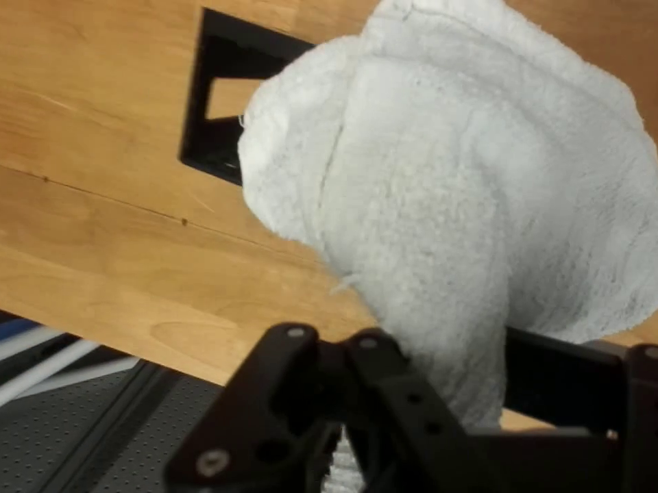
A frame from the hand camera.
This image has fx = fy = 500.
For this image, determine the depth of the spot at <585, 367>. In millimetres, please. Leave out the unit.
114

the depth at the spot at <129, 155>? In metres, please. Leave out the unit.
0.431

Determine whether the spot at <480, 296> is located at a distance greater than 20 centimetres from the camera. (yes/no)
No

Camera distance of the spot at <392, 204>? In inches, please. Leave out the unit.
5.0

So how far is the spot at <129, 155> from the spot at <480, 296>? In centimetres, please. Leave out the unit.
38.2

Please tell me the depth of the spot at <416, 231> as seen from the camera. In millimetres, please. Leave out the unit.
122

